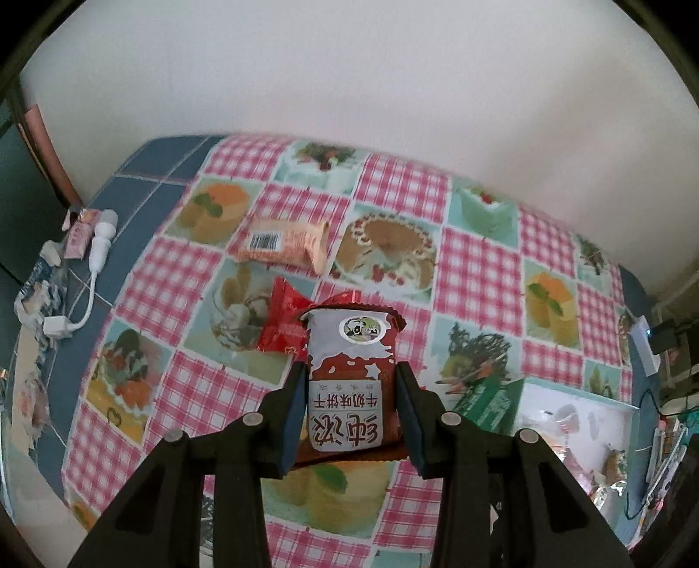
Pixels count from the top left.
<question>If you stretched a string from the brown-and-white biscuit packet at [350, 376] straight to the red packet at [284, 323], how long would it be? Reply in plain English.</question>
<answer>My estimate is 126 millimeters.</answer>
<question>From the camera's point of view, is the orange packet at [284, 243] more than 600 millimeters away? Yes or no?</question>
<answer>no</answer>
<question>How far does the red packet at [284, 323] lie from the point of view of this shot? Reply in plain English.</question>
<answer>221 millimeters, roughly.</answer>
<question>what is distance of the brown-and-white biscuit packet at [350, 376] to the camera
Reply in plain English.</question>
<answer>I'd say 108 millimeters.</answer>
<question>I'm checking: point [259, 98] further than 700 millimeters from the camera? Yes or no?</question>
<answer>no</answer>
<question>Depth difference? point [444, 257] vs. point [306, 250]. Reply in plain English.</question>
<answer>45 millimeters farther.</answer>
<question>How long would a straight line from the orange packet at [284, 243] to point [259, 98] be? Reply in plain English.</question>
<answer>Approximately 303 millimeters.</answer>
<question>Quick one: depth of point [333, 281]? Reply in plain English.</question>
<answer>284 millimeters or so.</answer>
